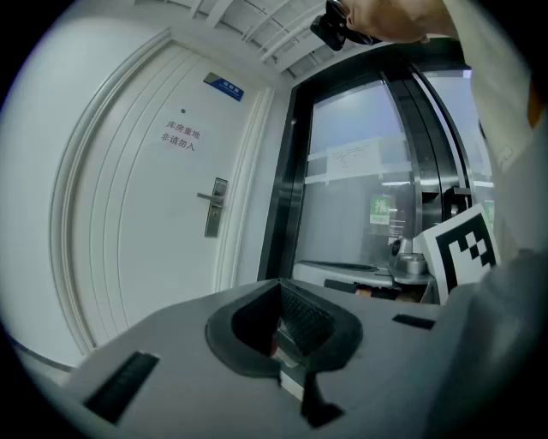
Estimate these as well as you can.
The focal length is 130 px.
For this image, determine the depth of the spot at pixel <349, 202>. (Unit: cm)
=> 65.7 centimeters
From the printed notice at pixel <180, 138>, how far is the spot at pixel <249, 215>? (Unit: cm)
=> 58.8 centimeters
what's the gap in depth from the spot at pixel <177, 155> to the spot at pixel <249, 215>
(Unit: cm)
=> 26.0 centimeters
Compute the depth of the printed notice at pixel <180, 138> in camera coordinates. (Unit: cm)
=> 52.0 centimeters
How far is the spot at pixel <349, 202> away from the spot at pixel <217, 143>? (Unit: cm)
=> 83.0 centimeters
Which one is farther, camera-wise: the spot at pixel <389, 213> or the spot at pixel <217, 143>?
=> the spot at pixel <217, 143>
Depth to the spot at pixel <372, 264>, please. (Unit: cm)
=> 52.0 centimeters
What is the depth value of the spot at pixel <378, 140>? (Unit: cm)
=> 57.5 centimeters
